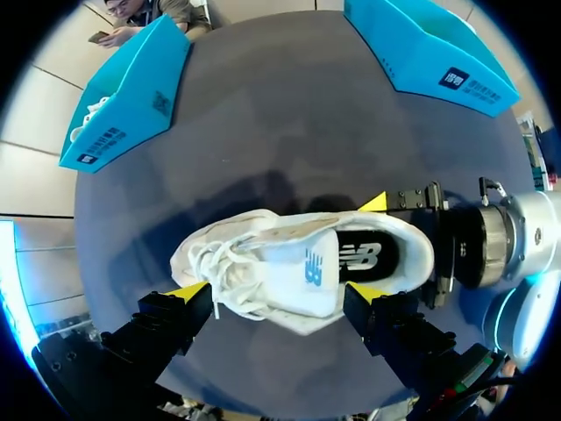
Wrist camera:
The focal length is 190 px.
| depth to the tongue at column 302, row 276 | 5 in |
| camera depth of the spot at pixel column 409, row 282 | 5 in |
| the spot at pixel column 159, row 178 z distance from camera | 11 in |
